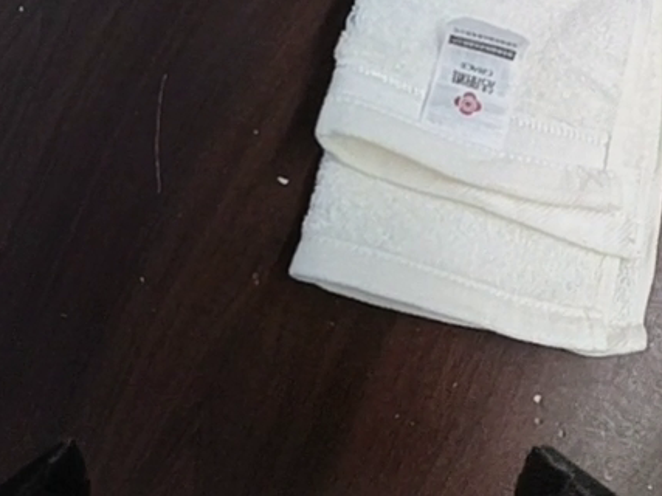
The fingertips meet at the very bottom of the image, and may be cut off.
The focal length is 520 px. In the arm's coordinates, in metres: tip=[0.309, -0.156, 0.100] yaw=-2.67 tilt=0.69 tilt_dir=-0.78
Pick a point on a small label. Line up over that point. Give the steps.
Small label: pixel (467, 104)
Going straight down, the gripper lands at: (365, 415)
Error right in the image ≈ 0.040 m
Error up in the image ≈ 0.107 m
Image right, in the arm's axes = (cos(yaw), sin(yaw)) = (cos(-2.67), sin(-2.67)) = (-0.891, -0.454)
Image up, in the arm's axes = (-sin(yaw), cos(yaw)) = (0.454, -0.891)
Move = error right × image right + error up × image up = 0.040 × (-0.891, -0.454) + 0.107 × (0.454, -0.891) = (0.013, -0.113) m
Target = tip + move = (0.309, -0.156) + (0.013, -0.113) = (0.322, -0.269) m
Distance to move = √(0.013² + (-0.113)²) = 0.114 m
Already lined up (within 0.02 m)? 0.114 ≥ 0.02, so no
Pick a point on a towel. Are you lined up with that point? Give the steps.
Towel: pixel (492, 132)
Going straight down, the gripper lands at: (365, 415)
Error right in the image ≈ 0.048 m
Error up in the image ≈ 0.098 m
Image right, in the arm's axes = (cos(yaw), sin(yaw)) = (cos(-2.67), sin(-2.67)) = (-0.891, -0.454)
Image up, in the arm's axes = (-sin(yaw), cos(yaw)) = (0.454, -0.891)
Move = error right × image right + error up × image up = 0.048 × (-0.891, -0.454) + 0.098 × (0.454, -0.891) = (0.002, -0.109) m
Target = tip + move = (0.309, -0.156) + (0.002, -0.109) = (0.311, -0.265) m
Distance to move = √(0.002² + (-0.109)²) = 0.109 m
Lined up (within 0.02 m)? 0.109 ≥ 0.02, so no
